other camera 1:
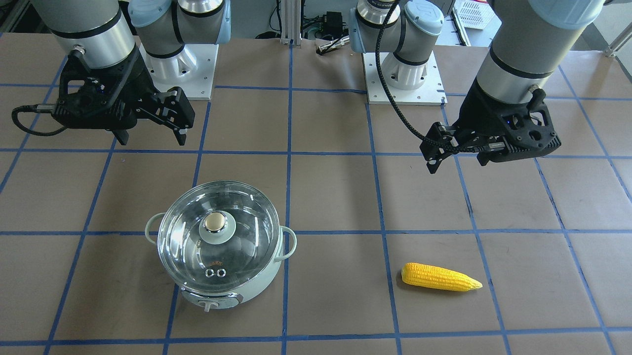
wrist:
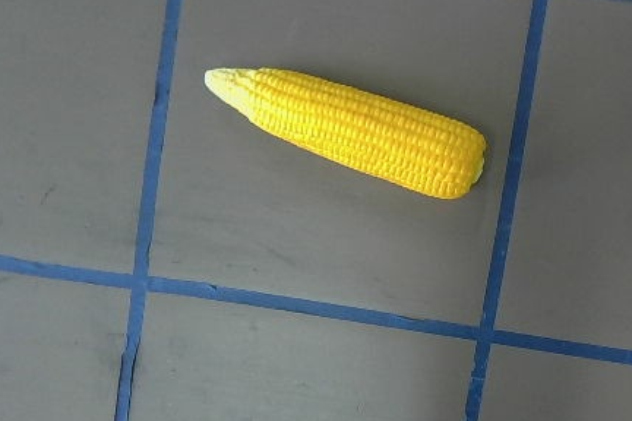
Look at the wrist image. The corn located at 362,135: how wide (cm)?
4.6 cm.
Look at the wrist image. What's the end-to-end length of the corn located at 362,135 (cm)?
18.4 cm.
